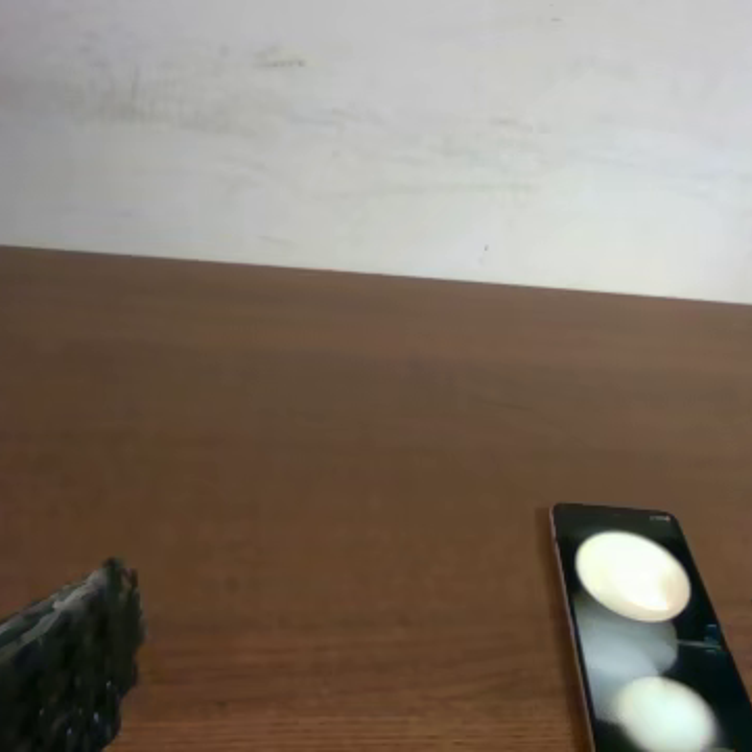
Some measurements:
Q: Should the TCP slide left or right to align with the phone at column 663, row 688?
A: right
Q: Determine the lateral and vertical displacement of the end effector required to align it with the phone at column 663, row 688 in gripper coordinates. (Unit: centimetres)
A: right by 8.2 centimeters; down by 16.7 centimeters
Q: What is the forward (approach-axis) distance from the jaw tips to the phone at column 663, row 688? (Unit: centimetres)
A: about 12.4 centimeters
